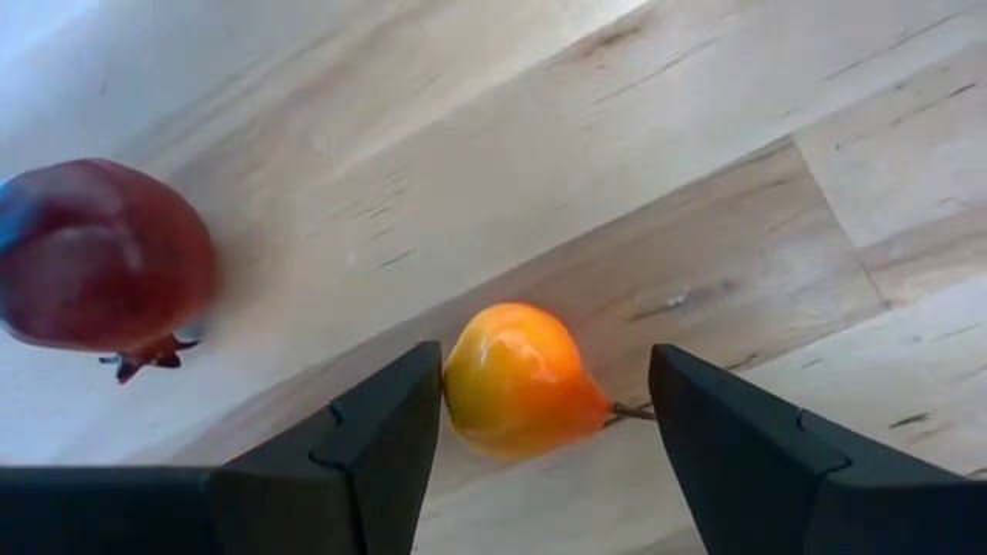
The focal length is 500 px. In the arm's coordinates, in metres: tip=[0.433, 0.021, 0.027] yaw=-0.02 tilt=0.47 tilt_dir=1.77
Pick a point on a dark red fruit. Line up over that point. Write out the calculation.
Dark red fruit: at (101, 253)
Where the gripper would land: (543, 368)
Error right in the picture ≈ -0.100 m
Error up in the picture ≈ 0.026 m
Picture right, in the arm's axes = (cos(yaw), sin(yaw)) = (cos(-0.02), sin(-0.02)) = (1.000, -0.020)
Picture up, in the arm's axes = (-sin(yaw), cos(yaw)) = (0.020, 1.000)
Move = error right · picture right + error up · picture up = -0.100 · (1.000, -0.020) + 0.026 · (0.020, 1.000) = (-0.099, 0.028) m
New position = tip + move = (0.433, 0.021) + (-0.099, 0.028) = (0.334, 0.049) m
Length of the move = √((-0.099)² + 0.028²) = 0.103 m
Lined up before the move (within 0.02 m)? 0.103 ≥ 0.02, so no
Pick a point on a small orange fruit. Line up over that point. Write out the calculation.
Small orange fruit: at (517, 378)
Where the gripper would land: (543, 368)
Error right in the picture ≈ -0.005 m
Error up in the picture ≈ -0.001 m
Picture right, in the arm's axes = (cos(yaw), sin(yaw)) = (cos(-0.02), sin(-0.02)) = (1.000, -0.020)
Picture up, in the arm's axes = (-sin(yaw), cos(yaw)) = (0.020, 1.000)
Move = error right · picture right + error up · picture up = -0.005 · (1.000, -0.020) + (-0.001) · (0.020, 1.000) = (-0.005, -0.001) m
New position = tip + move = (0.433, 0.021) + (-0.005, -0.001) = (0.428, 0.020) m
Length of the move = √((-0.005)² + (-0.001)²) = 0.005 m
Lined up before the move (within 0.02 m)? 0.005 < 0.02, so yes
